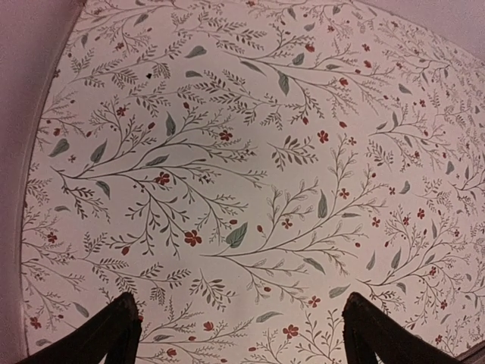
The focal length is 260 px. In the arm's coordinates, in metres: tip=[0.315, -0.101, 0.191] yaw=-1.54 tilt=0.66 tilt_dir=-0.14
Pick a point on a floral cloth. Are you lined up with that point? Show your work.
Floral cloth: pixel (248, 162)
Spot straight below the gripper: (218, 262)
Error right in the image ~ 0.034 m
Error up in the image ~ 0.116 m
Image right, in the arm's axes = (cos(yaw), sin(yaw)) = (cos(-1.54), sin(-1.54)) = (0.031, -1.000)
Image up, in the arm's axes = (-sin(yaw), cos(yaw)) = (1.000, 0.031)
Move = error right * image right + error up * image up = 0.034 * (0.031, -1.000) + 0.116 * (1.000, 0.031) = (0.117, -0.030) m
Goal = tip + move = (0.315, -0.101) + (0.117, -0.030) = (0.432, -0.131) m
Length of the move = sqrt(0.117**2 + (-0.030)**2) = 0.121 m
Lined up (within 0.02 m)? 0.121 >= 0.02, so no
